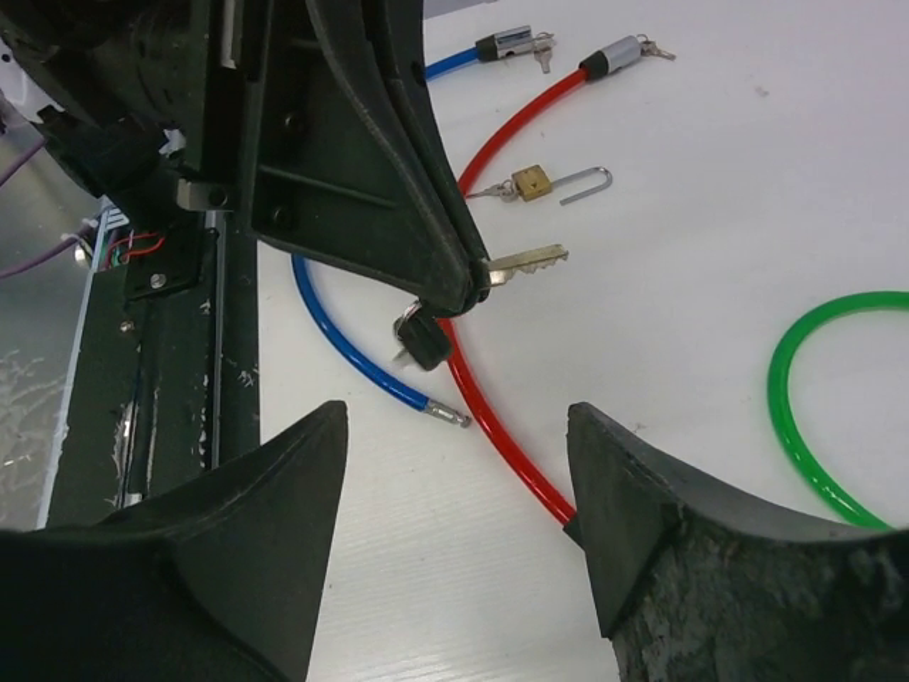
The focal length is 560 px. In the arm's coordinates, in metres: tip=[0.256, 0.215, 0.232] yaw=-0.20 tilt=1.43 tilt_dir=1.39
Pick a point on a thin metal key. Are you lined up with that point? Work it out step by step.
Thin metal key: at (500, 277)
Spot straight below the gripper: (517, 571)
Gap right in the image: about 0.014 m, ignoring height (the point only appears left of the landing spot because of the viewpoint)
Gap up in the image: about 0.037 m
Image right, in the arm's axes = (cos(yaw), sin(yaw)) = (cos(-0.20), sin(-0.20)) = (0.980, -0.199)
Image up, in the arm's axes = (-sin(yaw), cos(yaw)) = (0.199, 0.980)
Move = gap right * image right + gap up * image up = 0.014 * (0.980, -0.199) + 0.037 * (0.199, 0.980) = (0.021, 0.033) m
Target = tip + move = (0.256, 0.215) + (0.021, 0.033) = (0.277, 0.248) m
Distance to move = sqrt(0.021^2 + 0.033^2) = 0.039 m
Lined up (within 0.02 m)? 0.039 >= 0.02, so no
